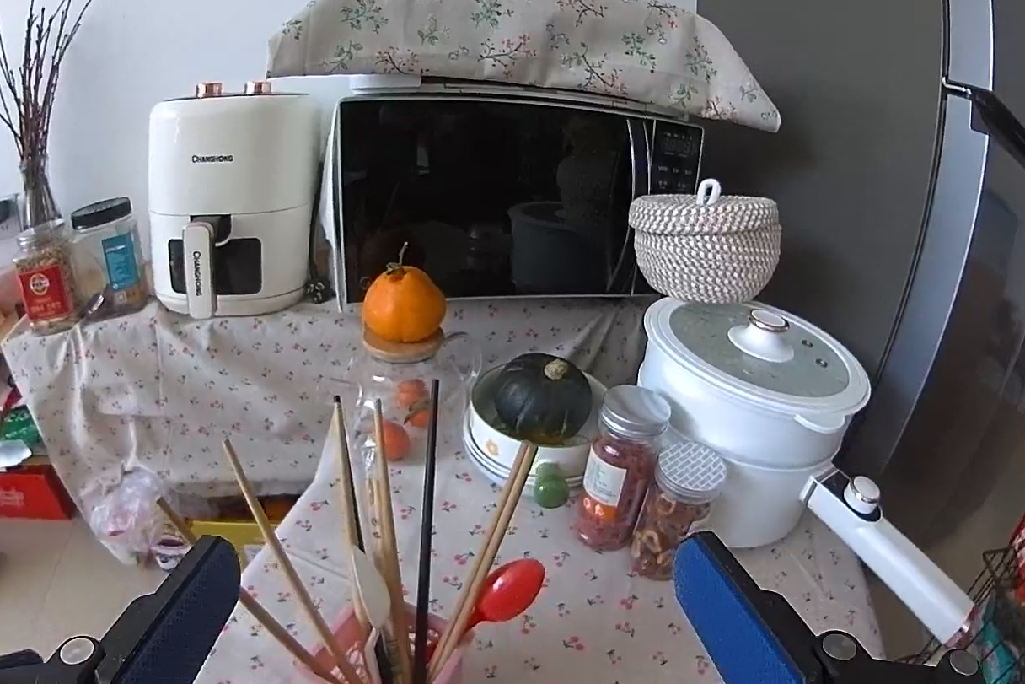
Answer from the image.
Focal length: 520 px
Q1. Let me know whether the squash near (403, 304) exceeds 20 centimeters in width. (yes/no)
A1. No

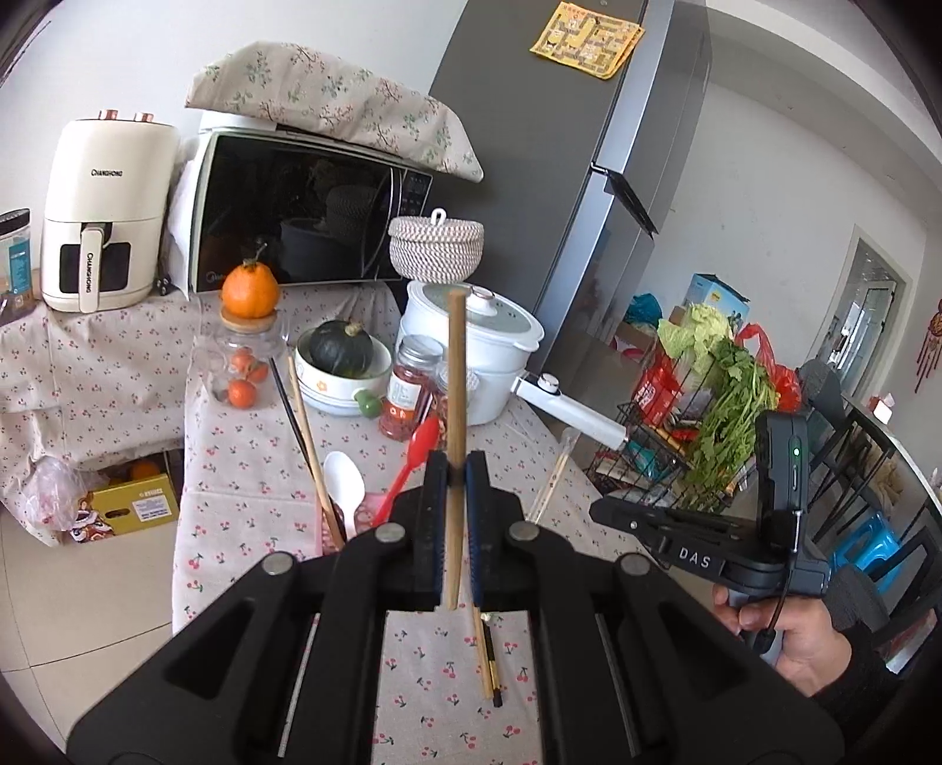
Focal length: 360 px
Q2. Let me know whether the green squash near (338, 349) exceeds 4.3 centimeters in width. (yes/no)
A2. Yes

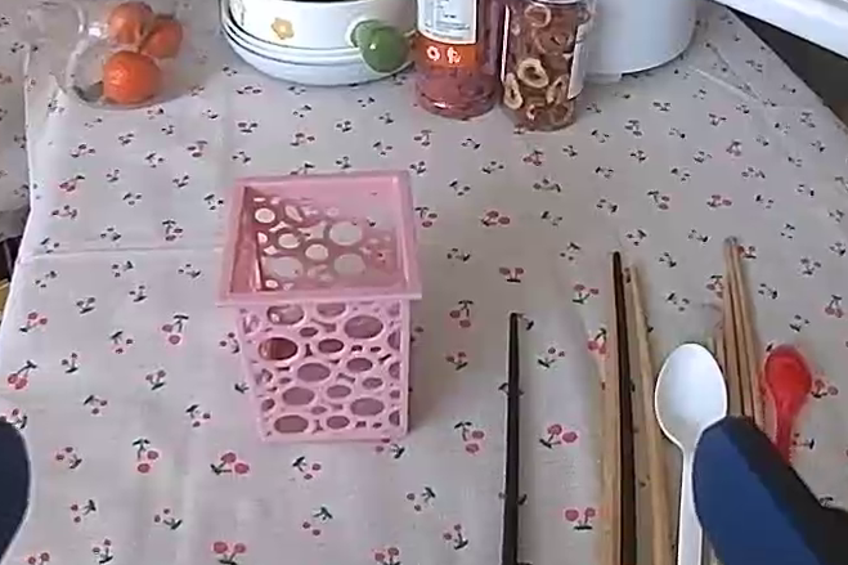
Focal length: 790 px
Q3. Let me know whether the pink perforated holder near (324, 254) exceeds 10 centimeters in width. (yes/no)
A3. No

